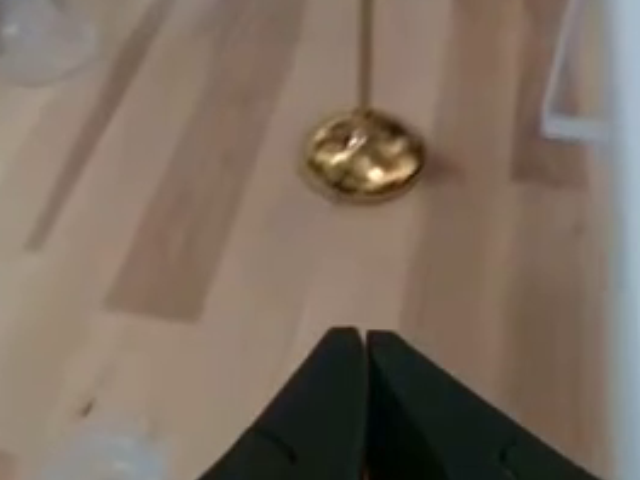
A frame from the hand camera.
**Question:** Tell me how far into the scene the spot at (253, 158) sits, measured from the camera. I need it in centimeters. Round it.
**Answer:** The z-distance from the camera to the spot at (253, 158) is 42 cm.

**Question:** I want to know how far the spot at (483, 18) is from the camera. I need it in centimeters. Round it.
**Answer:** Seen from the camera, the spot at (483, 18) lies at a depth of 50 cm.

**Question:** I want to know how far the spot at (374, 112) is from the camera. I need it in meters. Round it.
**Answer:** The spot at (374, 112) sits 0.42 m from the camera.

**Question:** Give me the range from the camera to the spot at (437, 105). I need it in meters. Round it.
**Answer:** The distance from the camera to the spot at (437, 105) is 0.45 m.

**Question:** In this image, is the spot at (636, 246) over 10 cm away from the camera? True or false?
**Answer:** true

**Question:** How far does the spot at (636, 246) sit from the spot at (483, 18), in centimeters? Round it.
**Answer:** The distance of the spot at (483, 18) from the spot at (636, 246) is about 35 cm.

